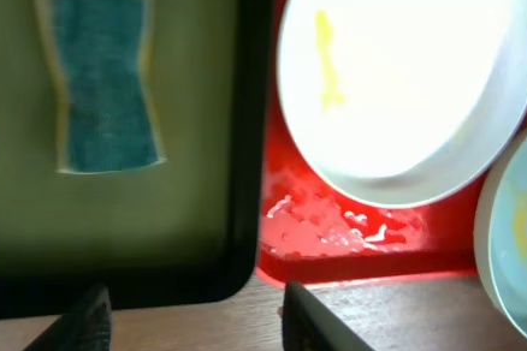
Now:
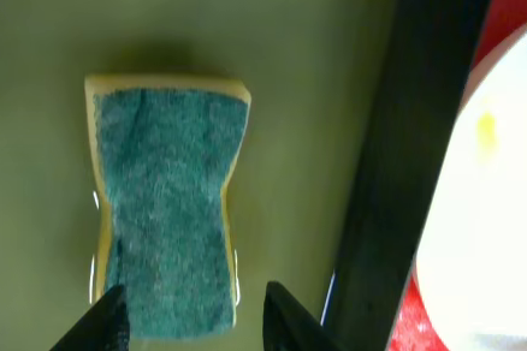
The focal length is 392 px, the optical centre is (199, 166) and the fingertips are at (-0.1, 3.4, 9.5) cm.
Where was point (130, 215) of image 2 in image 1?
[76, 79]
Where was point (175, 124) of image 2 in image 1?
[100, 10]
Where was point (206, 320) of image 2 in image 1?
[138, 155]
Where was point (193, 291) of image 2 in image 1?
[125, 133]
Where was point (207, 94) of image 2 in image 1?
out of view
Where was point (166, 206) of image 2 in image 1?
[100, 71]
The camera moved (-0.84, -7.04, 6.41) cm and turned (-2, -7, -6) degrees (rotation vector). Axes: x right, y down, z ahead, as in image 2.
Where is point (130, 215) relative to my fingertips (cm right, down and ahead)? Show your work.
Match in image 1: (76, 79)
Lens distortion: small
With the camera's turn undone = (76, 79) rotated by (2, 7, 6) degrees = (136, 58)
Parallax in y = 58 - 215 = -157 px
Pixels from centre = 58 - 166 = -108 px
Depth = (focal length * move down - pixels from centre * move ahead) / parallax = (392 * (-7.04) - (-108) * 6.41) / (-157) = (-2759.68 - (-692.28)) / (-157) = -2067.4 / (-157) = 13.2 cm
Right of the camera = (x - centre x) * depth / focal length = (130 - 199) * 13.2 / 392 = -2.3 cm
Down from the camera = (y - centre y) * depth / focal length = (215 - 166) * 13.2 / 392 = 1.6 cm
Offset = (right, down, depth) - fingertips = (-2.3, 1.6, 13.2) - (-0.1, 3.4, 9.5) = (-2.2, -1.8, 3.7) cm
Between the fingers? no
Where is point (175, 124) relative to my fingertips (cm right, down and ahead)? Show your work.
Match in image 1: (100, 10)
Lens distortion: small
With the camera's turn undone = (100, 10) rotated by (2, 7, 6) degrees = (166, -10)
Parallax in y = -10 - 124 = -134 px
Pixels from centre = -10 - 166 = -176 px
Depth = (focal length * move down - pixels from centre * move ahead) / parallax = (392 * (-7.04) - (-176) * 6.41) / (-134) = (-2759.68 - (-1128.16)) / (-134) = -1631.52 / (-134) = 12.2 cm
Right of the camera = (x - centre x) * depth / focal length = (175 - 199) * 12.2 / 392 = -0.7 cm
Down from the camera = (y - centre y) * depth / focal length = (124 - 166) * 12.2 / 392 = -1.3 cm
Offset = (right, down, depth) - fingertips = (-0.7, -1.3, 12.2) - (-0.1, 3.4, 9.5) = (-0.6, -4.7, 2.7) cm
Between the fingers? no
